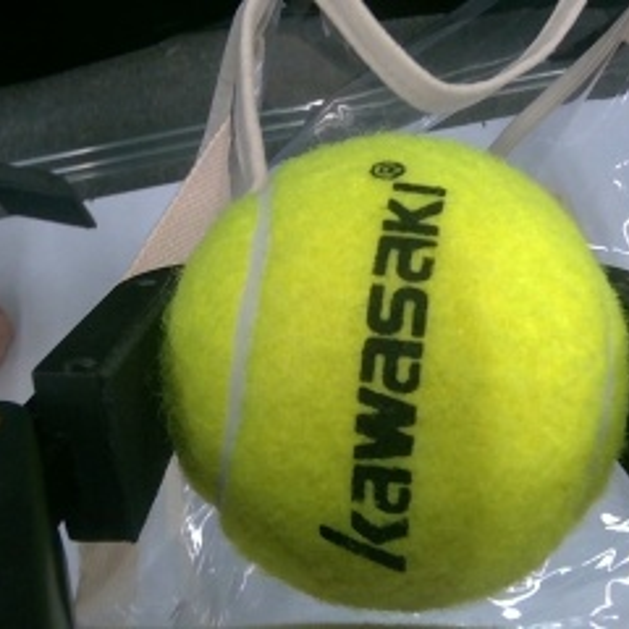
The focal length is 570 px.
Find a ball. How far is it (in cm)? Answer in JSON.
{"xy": [397, 360], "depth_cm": 6.7}
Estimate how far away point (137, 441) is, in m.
0.079
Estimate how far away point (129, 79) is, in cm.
123.6
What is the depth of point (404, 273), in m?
0.069
